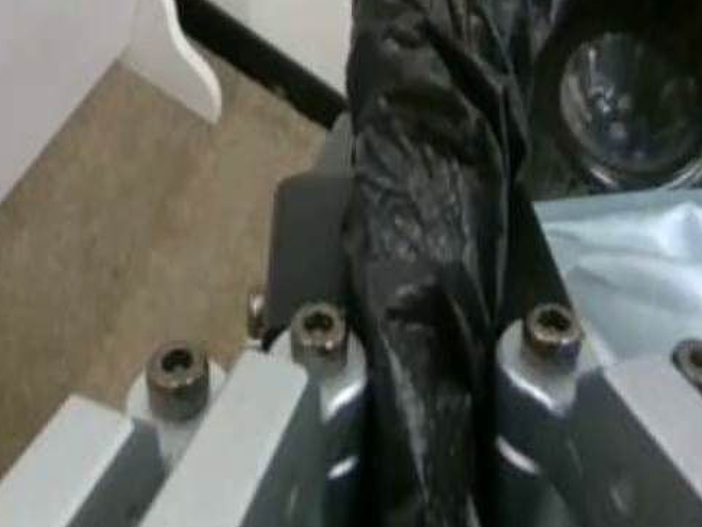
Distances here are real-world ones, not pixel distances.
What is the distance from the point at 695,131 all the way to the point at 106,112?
0.749m

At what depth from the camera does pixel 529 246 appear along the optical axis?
107mm

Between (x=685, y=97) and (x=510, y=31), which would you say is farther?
(x=685, y=97)

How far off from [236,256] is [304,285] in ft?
2.343

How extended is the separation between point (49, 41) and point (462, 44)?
61.5 cm

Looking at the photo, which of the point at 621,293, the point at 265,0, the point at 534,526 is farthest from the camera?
the point at 265,0

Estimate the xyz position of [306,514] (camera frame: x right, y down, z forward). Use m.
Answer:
(-0.005, 0.022, 0.087)

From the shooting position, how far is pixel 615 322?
15.9 centimetres

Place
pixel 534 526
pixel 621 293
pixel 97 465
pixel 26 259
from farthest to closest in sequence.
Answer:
1. pixel 26 259
2. pixel 621 293
3. pixel 534 526
4. pixel 97 465

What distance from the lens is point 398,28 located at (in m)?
0.103

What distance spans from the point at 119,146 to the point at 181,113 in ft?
0.344

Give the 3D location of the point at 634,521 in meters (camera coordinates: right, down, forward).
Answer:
(0.030, 0.020, 0.079)

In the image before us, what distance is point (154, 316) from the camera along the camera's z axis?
71.1 centimetres

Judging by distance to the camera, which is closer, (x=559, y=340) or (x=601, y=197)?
(x=559, y=340)

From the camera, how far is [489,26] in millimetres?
103

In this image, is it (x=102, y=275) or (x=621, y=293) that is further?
(x=102, y=275)

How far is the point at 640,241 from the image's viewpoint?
0.165 meters

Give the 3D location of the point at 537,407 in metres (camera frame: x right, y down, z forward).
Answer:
(0.023, 0.013, 0.090)

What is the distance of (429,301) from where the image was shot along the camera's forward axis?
0.093 meters

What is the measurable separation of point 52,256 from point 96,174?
0.103 meters

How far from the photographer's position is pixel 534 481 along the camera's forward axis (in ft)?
0.307

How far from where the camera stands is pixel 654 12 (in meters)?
0.163

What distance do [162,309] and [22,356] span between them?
0.142 meters
